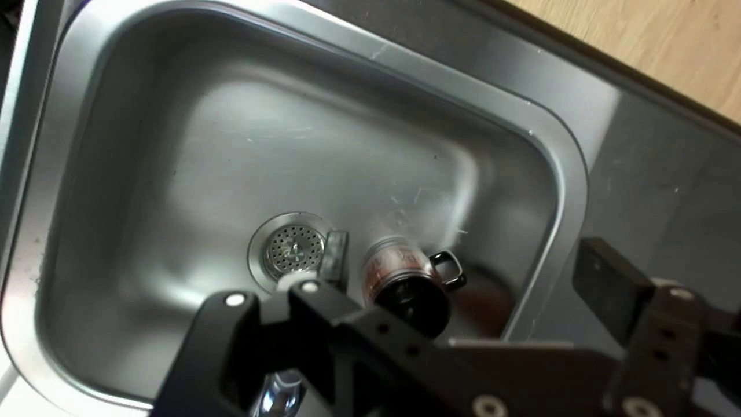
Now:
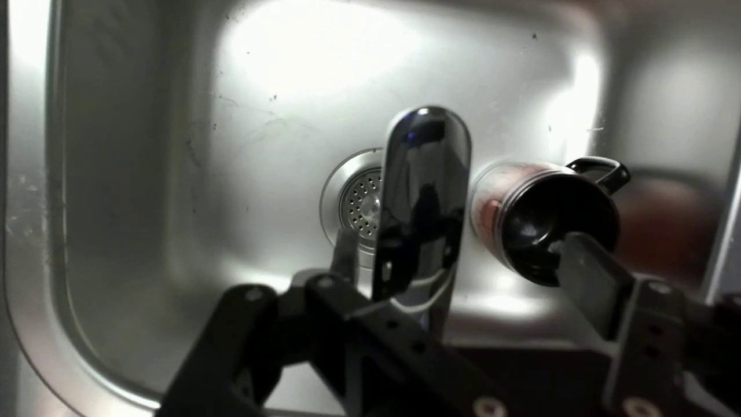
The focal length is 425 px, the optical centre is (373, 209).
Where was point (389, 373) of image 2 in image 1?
on the gripper
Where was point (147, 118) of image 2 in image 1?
[123, 168]
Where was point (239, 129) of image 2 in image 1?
[195, 178]
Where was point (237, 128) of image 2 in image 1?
[194, 177]
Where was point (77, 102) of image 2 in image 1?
[81, 179]
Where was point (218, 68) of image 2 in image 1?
[188, 129]
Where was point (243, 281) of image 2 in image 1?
[174, 293]
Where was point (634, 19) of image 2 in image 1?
[500, 169]
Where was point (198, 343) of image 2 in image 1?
on the gripper
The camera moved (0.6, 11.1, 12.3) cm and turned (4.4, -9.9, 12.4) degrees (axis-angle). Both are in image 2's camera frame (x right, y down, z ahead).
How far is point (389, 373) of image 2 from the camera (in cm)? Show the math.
Match in image 1: it moves with the camera, so can't triangulate
Estimated depth ≈ 8.4 cm
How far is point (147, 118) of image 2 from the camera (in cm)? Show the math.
Match in image 1: (123, 168)
Lens distortion: small
Corrected for the turn = (123, 168) rotated by (-4.4, 9.9, -12.4) degrees = (214, 245)
Disparity in y = 245 - 118 = 127 px
Pixels from centre = 245 - 209 = 36 px
Depth = (focal length · move down - pixels from centre · move ahead) / disparity = (425 · 11.1 - 36 · 12.3) / 127 = (4717.5 - 442.8) / 127 = 4274.7 / 127 = 33.7 cm
